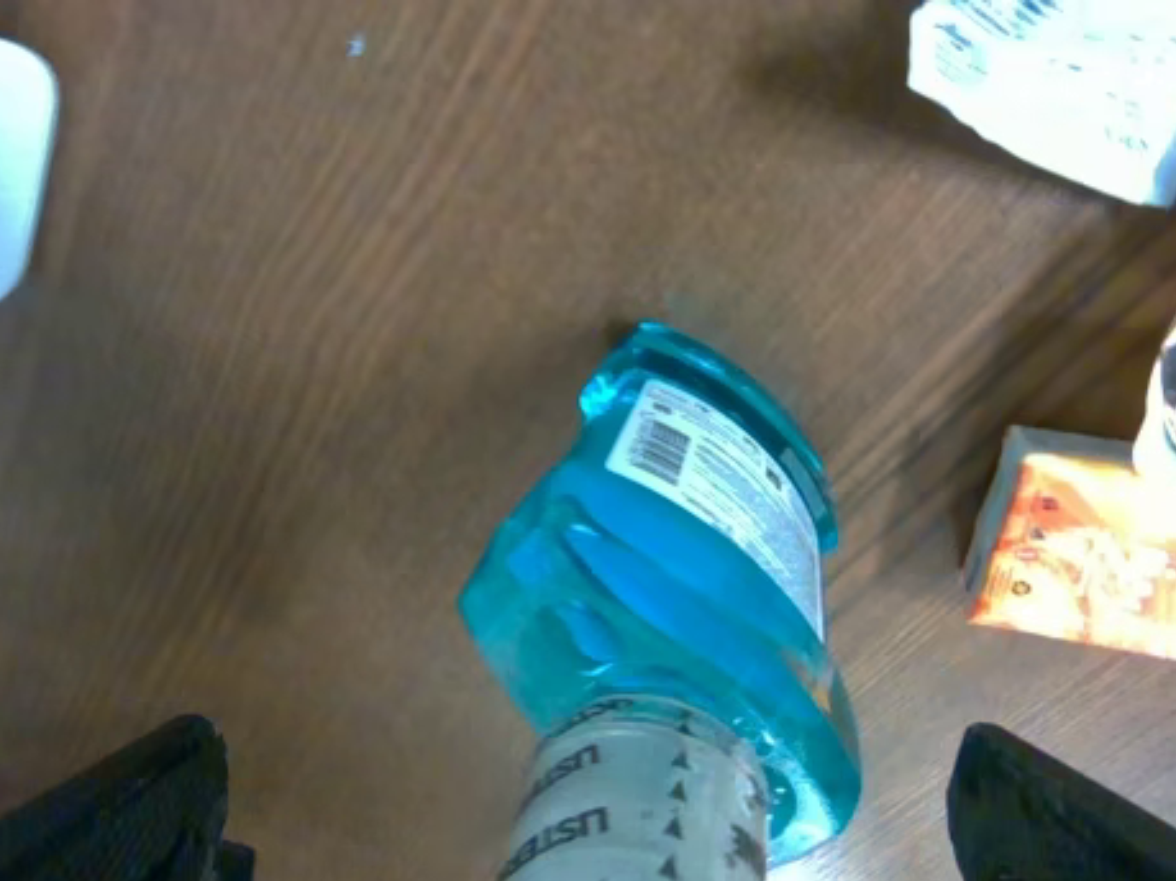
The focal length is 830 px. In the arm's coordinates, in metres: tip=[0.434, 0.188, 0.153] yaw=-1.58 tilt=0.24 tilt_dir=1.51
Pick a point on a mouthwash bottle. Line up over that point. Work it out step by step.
Mouthwash bottle: at (639, 598)
Where the gripper would land: (622, 648)
Offset right in the image ≈ 0.001 m
Offset up in the image ≈ 0.001 m
Image right, in the arm's axes = (cos(yaw), sin(yaw)) = (cos(-1.58), sin(-1.58)) = (-0.009, -1.000)
Image up, in the arm's axes = (-sin(yaw), cos(yaw)) = (1.000, -0.009)
Move = offset right * image right + offset up * image up = 0.001 * (-0.009, -1.000) + 0.001 * (1.000, -0.009) = (0.001, -0.001) m
New position = tip + move = (0.434, 0.188) + (0.001, -0.001) = (0.435, 0.187) m
Length of the move = sqrt(0.001^2 + (-0.001)^2) = 0.001 m
Lined up before moving (within 0.02 m)? 0.001 < 0.02, so yes
